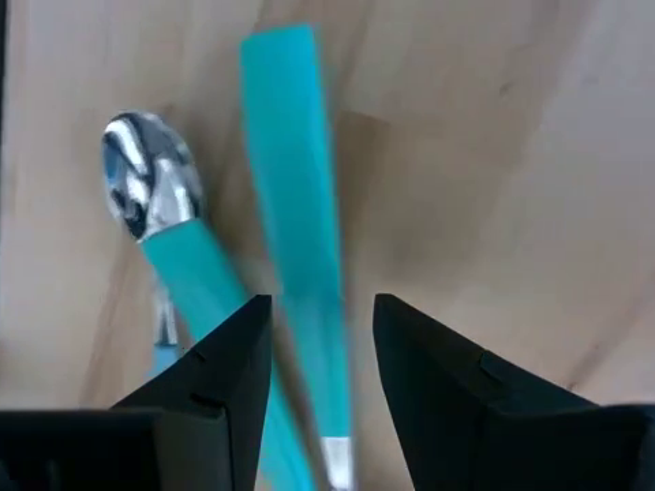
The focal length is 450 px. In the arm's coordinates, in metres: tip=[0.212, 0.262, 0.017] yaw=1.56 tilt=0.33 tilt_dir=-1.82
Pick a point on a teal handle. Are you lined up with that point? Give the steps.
Teal handle: pixel (283, 93)
Spot straight below the gripper: (341, 310)
Error right in the picture ≈ -0.014 m
Error up in the picture ≈ 0.053 m
Picture right, in the arm's axes = (cos(yaw), sin(yaw)) = (cos(1.56), sin(1.56)) = (0.011, 1.000)
Picture up, in the arm's axes = (-sin(yaw), cos(yaw)) = (-1.000, 0.011)
Move = error right * picture right + error up * picture up = -0.014 * (0.011, 1.000) + 0.053 * (-1.000, 0.011) = (-0.053, -0.013) m
New position = tip + move = (0.212, 0.262) + (-0.053, -0.013) = (0.159, 0.249) m
Length of the move = sqrt((-0.053)^2 + (-0.013)^2) = 0.055 m
Lined up (within 0.02 m)? 0.055 >= 0.02, so no
